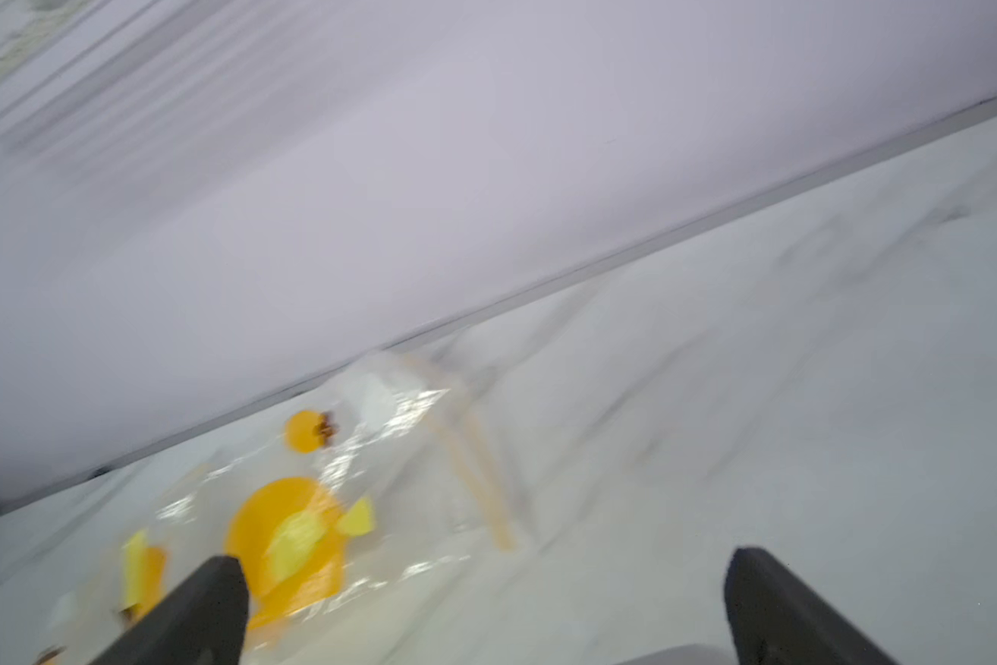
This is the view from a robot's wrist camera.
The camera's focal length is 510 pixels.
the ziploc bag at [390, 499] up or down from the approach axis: down
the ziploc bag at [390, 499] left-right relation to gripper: left
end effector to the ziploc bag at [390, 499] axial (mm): 206
